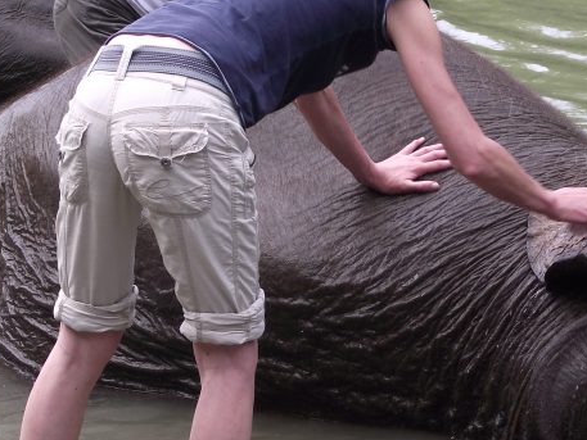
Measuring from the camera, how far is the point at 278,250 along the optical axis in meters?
4.99

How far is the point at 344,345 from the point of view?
497cm

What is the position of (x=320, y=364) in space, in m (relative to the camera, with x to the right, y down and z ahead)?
(0.08, 0.43, 5.03)

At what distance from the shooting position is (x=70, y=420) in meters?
4.49

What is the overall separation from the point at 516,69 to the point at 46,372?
4.57m

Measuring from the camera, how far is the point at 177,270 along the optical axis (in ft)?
13.9

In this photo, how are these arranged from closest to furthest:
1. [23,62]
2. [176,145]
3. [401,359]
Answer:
[176,145] → [401,359] → [23,62]

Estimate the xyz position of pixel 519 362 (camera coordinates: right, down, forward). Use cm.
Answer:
(63, 40, 466)

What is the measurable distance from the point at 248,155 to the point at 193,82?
0.24 m

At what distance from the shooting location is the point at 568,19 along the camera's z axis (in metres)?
9.35

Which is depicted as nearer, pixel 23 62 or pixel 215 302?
pixel 215 302

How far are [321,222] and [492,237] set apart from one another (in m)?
0.51

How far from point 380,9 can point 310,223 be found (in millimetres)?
957

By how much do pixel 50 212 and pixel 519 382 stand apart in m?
1.75

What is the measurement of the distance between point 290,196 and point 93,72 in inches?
40.9

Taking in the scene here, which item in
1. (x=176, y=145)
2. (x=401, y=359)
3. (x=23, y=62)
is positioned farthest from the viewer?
(x=23, y=62)

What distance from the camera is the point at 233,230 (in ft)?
13.8

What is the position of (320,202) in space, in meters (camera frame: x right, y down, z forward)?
(0.08, -0.05, 5.07)

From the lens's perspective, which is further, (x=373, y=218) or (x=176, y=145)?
(x=373, y=218)

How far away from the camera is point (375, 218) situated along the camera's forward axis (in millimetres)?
4987

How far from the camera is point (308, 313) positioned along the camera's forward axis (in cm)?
496

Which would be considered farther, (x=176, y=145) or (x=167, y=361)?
(x=167, y=361)

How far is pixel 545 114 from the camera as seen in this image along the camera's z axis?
5.54m
